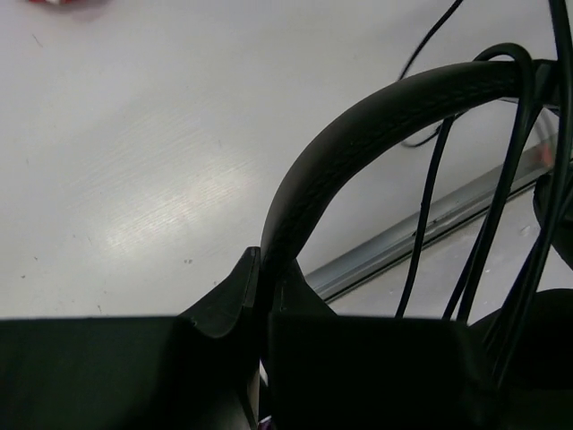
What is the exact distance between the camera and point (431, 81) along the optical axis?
0.323 ft

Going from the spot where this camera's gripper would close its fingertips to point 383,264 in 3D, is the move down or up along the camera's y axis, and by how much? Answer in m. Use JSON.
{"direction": "down", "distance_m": 0.040}

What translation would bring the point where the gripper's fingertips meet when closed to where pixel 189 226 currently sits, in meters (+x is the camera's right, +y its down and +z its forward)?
(-0.107, -0.007, 0.259)

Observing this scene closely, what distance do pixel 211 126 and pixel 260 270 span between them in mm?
320

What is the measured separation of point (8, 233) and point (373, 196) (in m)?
0.424

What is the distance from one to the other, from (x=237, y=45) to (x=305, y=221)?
0.358 meters

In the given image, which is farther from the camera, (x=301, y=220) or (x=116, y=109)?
(x=116, y=109)

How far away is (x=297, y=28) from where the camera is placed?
400 millimetres

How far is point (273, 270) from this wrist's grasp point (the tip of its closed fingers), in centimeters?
3.8

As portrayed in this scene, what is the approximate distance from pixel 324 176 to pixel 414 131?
28 millimetres

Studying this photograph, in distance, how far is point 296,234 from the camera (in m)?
0.106

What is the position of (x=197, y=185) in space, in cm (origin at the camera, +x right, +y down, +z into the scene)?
(-10.3, -3.7, 40.6)

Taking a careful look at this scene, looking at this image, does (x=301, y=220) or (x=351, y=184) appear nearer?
(x=301, y=220)

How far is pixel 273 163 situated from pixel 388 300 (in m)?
0.215

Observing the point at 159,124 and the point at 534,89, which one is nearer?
the point at 534,89

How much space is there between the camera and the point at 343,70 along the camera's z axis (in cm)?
40.6

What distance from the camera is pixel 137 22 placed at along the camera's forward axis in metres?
0.389

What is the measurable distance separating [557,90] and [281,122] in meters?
0.327

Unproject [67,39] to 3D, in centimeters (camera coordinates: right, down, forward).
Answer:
(-24.3, -19.8, 38.6)

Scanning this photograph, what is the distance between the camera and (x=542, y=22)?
0.416m

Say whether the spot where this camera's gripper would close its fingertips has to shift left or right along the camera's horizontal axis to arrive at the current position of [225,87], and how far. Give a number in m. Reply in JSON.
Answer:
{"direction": "left", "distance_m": 0.064}

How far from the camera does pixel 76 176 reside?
15.62 inches

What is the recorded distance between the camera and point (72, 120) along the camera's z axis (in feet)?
1.287

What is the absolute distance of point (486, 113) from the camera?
16.54 inches

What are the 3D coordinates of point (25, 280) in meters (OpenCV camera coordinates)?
(-0.301, 0.072, 0.401)
